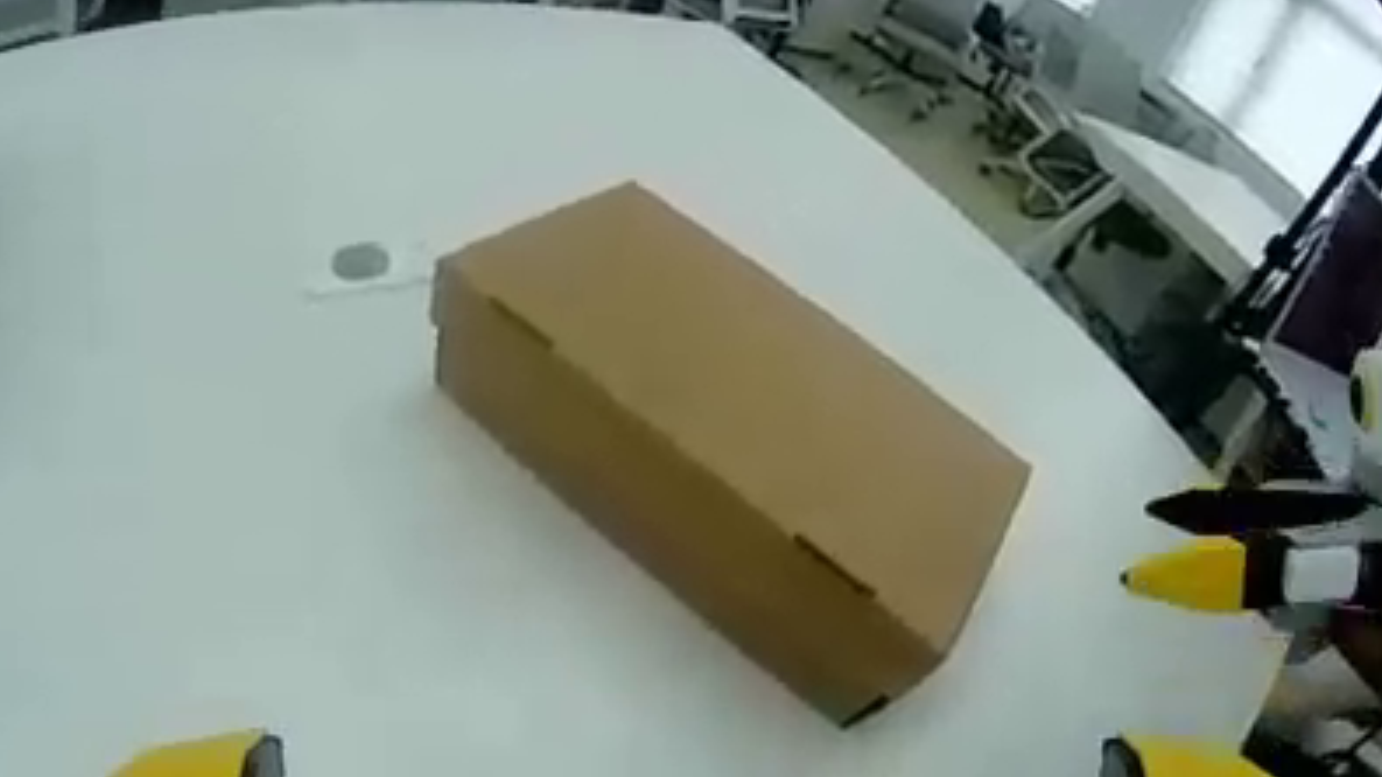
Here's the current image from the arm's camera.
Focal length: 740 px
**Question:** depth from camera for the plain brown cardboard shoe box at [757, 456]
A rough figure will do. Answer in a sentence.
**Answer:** The depth of the plain brown cardboard shoe box at [757, 456] is 31 centimeters.

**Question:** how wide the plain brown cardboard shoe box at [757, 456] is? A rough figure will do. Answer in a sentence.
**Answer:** The plain brown cardboard shoe box at [757, 456] is approximately 17 centimeters in width.

